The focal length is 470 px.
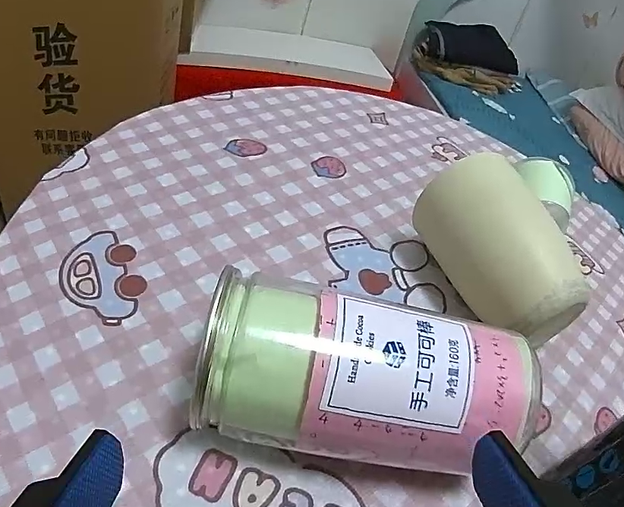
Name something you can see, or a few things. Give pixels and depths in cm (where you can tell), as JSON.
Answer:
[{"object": "cream cup", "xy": [493, 249], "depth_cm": 24.0}, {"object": "round table", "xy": [159, 189], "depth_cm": 30.0}, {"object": "glass jar", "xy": [366, 387]}, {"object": "cardboard box", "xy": [68, 52], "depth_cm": 82.4}]

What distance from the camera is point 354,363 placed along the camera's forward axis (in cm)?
15.5

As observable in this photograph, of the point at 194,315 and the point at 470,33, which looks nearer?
the point at 194,315

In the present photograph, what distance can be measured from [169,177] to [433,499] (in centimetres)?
25.9

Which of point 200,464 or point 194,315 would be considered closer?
point 200,464

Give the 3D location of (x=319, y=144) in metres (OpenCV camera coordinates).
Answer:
(0.006, -0.092, 0.384)

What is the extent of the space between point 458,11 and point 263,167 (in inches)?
61.45

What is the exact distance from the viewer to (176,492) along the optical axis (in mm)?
166

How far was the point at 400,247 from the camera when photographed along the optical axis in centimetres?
30.9

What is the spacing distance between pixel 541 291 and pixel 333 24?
158.1 cm

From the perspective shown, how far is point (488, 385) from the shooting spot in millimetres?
160

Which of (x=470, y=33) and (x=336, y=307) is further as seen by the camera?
(x=470, y=33)

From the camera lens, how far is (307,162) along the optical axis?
36.0 centimetres

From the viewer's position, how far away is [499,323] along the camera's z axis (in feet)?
0.782

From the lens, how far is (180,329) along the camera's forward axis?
0.225 meters

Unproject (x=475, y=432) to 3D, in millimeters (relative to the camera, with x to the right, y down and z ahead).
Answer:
(62, 65, 156)

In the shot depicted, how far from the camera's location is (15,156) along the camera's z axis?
97.3 centimetres

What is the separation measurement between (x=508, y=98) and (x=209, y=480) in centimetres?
163.6
